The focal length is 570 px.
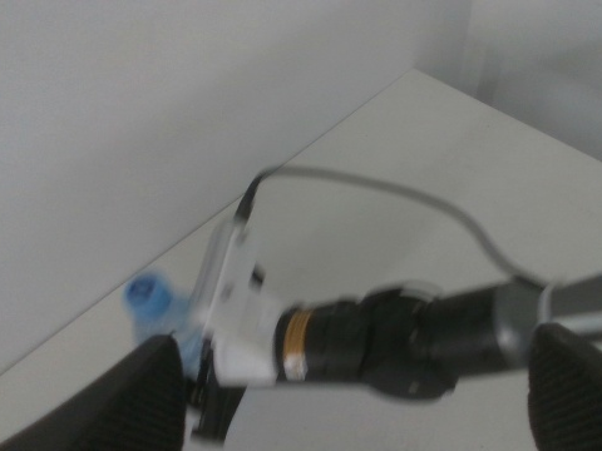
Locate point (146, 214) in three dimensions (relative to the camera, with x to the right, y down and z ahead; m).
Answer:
(-0.167, -0.012, 0.632)

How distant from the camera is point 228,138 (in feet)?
2.16

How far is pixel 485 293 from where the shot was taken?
0.36 m

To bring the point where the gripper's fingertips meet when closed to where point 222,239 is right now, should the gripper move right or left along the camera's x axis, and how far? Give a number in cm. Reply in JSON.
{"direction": "left", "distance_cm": 7.1}

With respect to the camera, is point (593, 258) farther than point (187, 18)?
Yes

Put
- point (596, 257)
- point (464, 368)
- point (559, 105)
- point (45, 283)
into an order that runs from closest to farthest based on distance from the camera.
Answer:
point (464, 368) → point (45, 283) → point (596, 257) → point (559, 105)

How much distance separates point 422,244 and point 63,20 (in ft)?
1.39

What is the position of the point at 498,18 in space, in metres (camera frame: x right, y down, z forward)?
(0.311, -0.328, 0.880)

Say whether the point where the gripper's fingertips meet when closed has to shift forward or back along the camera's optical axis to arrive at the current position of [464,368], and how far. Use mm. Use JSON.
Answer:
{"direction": "forward", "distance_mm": 235}

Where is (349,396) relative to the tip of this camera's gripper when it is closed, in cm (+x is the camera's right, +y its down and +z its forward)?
(3.5, 13.9, 43.6)

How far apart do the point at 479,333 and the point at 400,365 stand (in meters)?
0.06

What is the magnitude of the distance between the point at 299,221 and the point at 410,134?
0.21m

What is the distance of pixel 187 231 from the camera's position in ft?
2.28

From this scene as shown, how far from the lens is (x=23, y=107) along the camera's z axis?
46.7cm

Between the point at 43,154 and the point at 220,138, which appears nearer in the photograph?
the point at 43,154

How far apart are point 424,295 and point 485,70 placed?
0.69 meters

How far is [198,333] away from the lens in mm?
385

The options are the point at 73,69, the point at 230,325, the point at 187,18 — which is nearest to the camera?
the point at 230,325

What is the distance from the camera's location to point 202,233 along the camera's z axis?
0.70 m

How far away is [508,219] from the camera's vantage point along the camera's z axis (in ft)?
2.19

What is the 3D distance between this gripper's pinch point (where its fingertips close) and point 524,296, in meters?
0.27

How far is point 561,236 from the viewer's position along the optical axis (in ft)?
2.11

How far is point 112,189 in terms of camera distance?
579mm

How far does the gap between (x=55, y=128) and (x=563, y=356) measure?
484 mm

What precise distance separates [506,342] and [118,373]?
0.28 meters

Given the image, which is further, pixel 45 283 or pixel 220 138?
pixel 220 138

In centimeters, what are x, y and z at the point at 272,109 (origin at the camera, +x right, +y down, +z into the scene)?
(-3.3, -13.9, 68.4)
